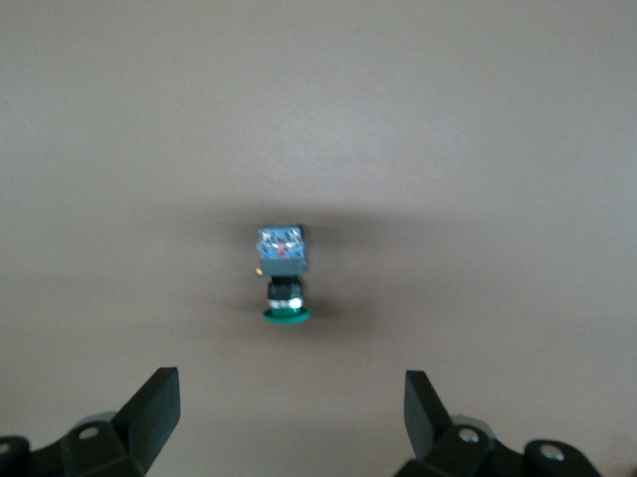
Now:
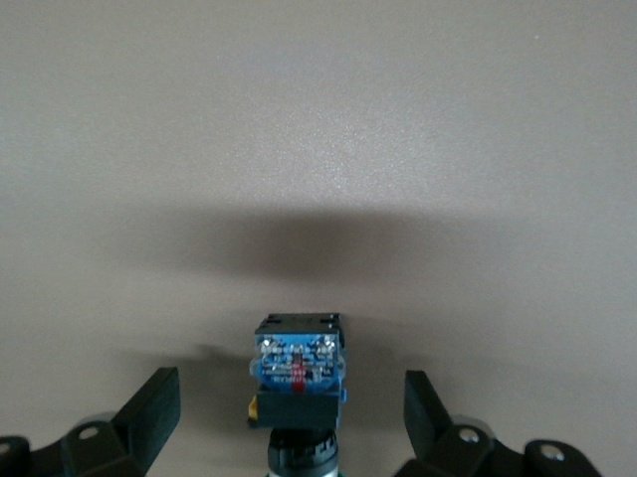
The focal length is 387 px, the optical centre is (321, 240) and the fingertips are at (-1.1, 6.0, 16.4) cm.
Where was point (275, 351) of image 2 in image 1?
[269, 237]
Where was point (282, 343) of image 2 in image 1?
[272, 233]
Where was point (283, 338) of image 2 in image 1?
[273, 231]
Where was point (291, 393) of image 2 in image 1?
[277, 258]
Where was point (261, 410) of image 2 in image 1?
[263, 265]
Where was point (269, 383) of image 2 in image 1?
[266, 254]
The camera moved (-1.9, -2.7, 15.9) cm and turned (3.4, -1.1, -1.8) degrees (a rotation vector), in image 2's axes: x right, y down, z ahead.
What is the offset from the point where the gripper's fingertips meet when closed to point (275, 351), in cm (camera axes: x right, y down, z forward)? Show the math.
Match in image 1: (269, 237)
Lens distortion: small
With the camera's turn undone = (269, 237) rotated by (-3.4, 1.1, 1.8) degrees = (276, 258)
Disparity in y = 258 - 351 = -93 px
Pixels from centre = 258 - 240 = 18 px
Depth = (focal length * move down - pixels from centre * move ahead) / disparity = (387 * (-2.7) - 18 * 15.9) / (-93) = (-1044.9 - 286.2) / (-93) = -1331.1 / (-93) = 14.3 cm
Right of the camera = (x - centre x) * depth / focal length = (275 - 321) * 14.3 / 387 = -1.7 cm
Down from the camera = (y - centre y) * depth / focal length = (351 - 240) * 14.3 / 387 = 4.1 cm
Offset = (right, down, depth) - fingertips = (-1.7, 4.1, 14.3) - (-1.1, 6.0, 16.4) = (-0.6, -1.9, -2.1) cm
Is that point where the fingertips would close? no
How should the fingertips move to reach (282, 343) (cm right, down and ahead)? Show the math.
Match in image 1: (272, 233)
Lens distortion: small
With the camera's turn undone = (272, 233) rotated by (-3.4, 1.1, 1.8) degrees = (279, 255)
Disparity in y = 255 - 343 = -88 px
Pixels from centre = 255 - 240 = 15 px
Depth = (focal length * move down - pixels from centre * move ahead) / disparity = (387 * (-2.7) - 15 * 15.9) / (-88) = (-1044.9 - 238.5) / (-88) = -1283.4 / (-88) = 14.6 cm
Right of the camera = (x - centre x) * depth / focal length = (282 - 321) * 14.6 / 387 = -1.5 cm
Down from the camera = (y - centre y) * depth / focal length = (343 - 240) * 14.6 / 387 = 3.9 cm
Offset = (right, down, depth) - fingertips = (-1.5, 3.9, 14.6) - (-1.1, 6.0, 16.4) = (-0.4, -2.1, -1.8) cm
Is that point where the fingertips would close? no
